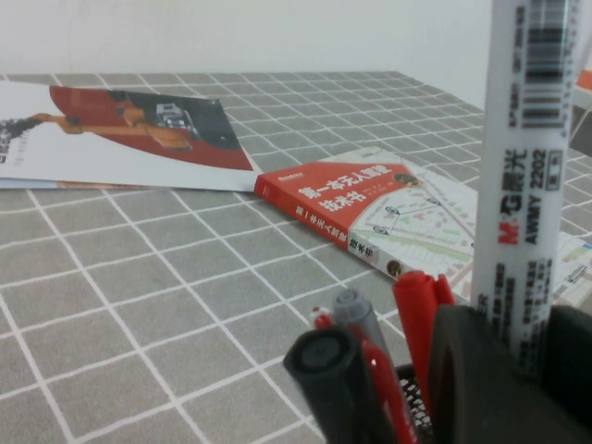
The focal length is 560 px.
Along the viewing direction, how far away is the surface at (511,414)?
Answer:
0.073 metres
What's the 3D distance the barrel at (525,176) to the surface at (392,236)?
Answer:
0.314 metres
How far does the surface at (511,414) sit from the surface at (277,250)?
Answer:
0.325 metres
